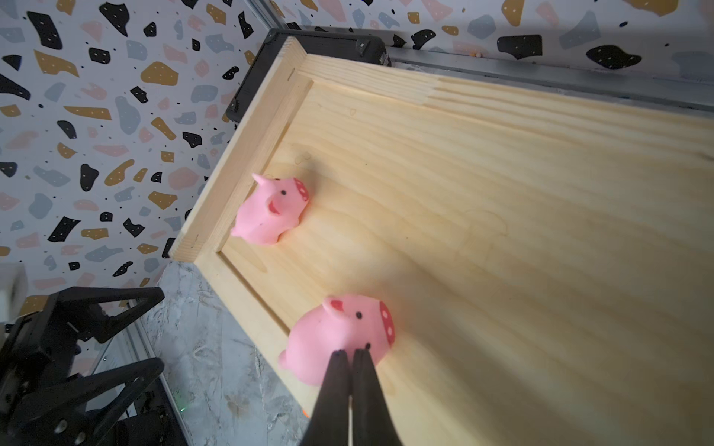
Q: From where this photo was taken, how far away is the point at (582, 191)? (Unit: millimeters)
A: 99 mm.
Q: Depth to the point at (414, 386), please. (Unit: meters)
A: 0.108 m.
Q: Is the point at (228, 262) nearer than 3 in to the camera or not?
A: No.
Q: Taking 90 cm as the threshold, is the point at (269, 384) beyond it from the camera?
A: No.
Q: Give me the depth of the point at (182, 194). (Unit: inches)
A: 24.2 in.
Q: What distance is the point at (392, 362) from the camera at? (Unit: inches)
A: 4.5 in.
